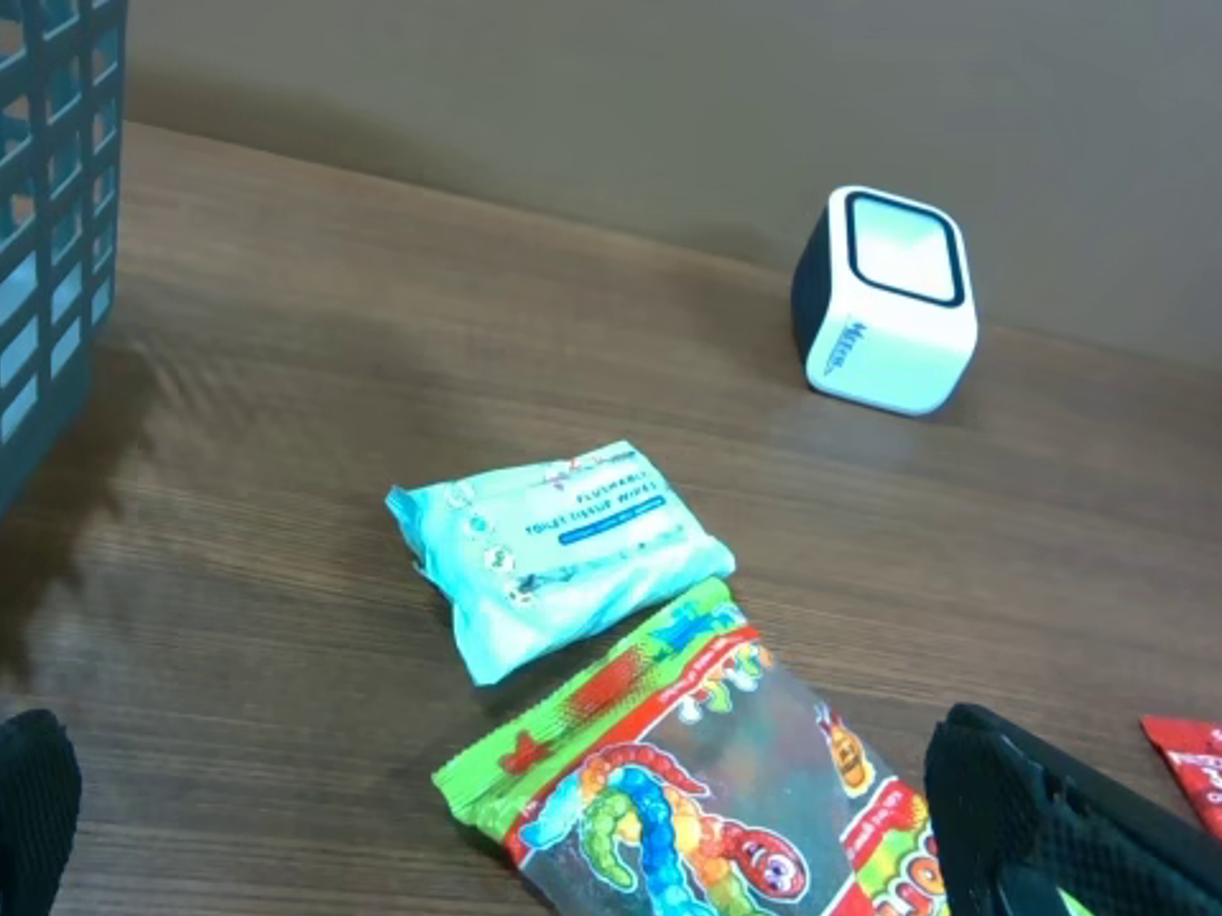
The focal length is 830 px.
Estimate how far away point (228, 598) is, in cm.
28.7
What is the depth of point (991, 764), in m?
0.082
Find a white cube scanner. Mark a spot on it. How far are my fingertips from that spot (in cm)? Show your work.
Where the fingertips would meet: pixel (499, 754), depth ~ 9.5 cm
White cube scanner: pixel (881, 297), depth ~ 46.1 cm
Ahead = object depth - fingertip depth = 46.1 - 9.5 = 36.6 cm
Right of the fingertips ~ 21.0 cm
Down from the fingertips ~ -12.6 cm
Total distance = sqrt(ahead**2 + right**2 + down**2) = sqrt(36.6**2 + 21.0**2 + (-12.6)**2) = 44.0 cm
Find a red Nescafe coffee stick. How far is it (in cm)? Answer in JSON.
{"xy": [1195, 741], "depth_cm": 33.5}
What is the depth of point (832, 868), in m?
0.228
